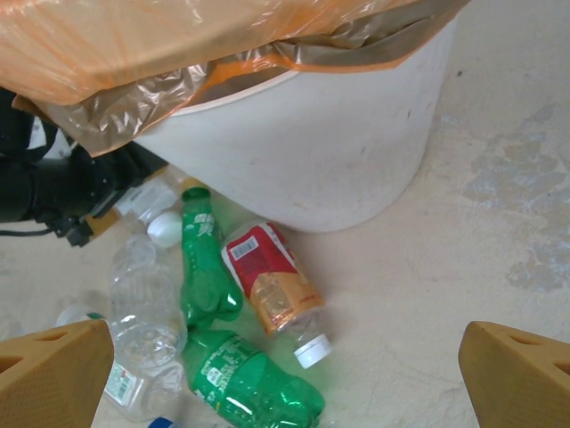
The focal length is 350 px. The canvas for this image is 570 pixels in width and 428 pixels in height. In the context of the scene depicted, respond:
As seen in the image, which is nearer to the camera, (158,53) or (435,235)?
(158,53)

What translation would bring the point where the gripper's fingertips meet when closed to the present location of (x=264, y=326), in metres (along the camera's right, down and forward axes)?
(-0.016, 0.064, 0.205)

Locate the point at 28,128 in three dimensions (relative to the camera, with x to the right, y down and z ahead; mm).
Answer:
(-193, -63, 265)

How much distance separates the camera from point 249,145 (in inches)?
6.53

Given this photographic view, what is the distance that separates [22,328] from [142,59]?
1.616 ft

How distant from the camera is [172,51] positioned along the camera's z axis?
9.8 centimetres

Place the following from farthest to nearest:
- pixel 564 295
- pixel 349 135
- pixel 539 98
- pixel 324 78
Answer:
pixel 539 98
pixel 564 295
pixel 349 135
pixel 324 78

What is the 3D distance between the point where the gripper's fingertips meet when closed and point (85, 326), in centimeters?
5.0

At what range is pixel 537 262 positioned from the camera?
0.290 meters

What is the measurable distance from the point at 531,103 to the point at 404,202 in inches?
5.97

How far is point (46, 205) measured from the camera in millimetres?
297

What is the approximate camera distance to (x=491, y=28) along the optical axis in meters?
0.369

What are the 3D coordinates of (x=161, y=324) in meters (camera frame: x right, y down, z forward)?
(-0.098, 0.090, 0.281)

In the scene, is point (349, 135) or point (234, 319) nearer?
point (349, 135)

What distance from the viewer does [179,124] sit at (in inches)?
5.59

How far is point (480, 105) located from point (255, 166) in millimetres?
276

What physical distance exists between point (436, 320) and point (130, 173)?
12.29 inches

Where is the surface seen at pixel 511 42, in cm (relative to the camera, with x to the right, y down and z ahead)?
(23.5, -17.4, 35.7)

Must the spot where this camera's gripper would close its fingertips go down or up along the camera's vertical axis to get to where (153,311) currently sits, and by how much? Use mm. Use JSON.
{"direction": "down", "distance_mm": 47}

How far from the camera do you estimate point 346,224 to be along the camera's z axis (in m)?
0.338

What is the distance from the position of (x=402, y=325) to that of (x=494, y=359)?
245 millimetres

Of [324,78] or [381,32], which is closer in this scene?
[381,32]

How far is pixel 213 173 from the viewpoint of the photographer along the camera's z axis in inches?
8.02

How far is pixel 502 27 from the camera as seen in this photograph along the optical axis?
36.5cm

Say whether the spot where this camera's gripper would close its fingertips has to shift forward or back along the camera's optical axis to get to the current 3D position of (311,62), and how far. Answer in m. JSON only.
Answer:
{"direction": "forward", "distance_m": 0.020}

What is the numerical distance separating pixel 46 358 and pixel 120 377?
0.276 m

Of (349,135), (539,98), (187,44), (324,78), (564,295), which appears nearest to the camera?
(187,44)
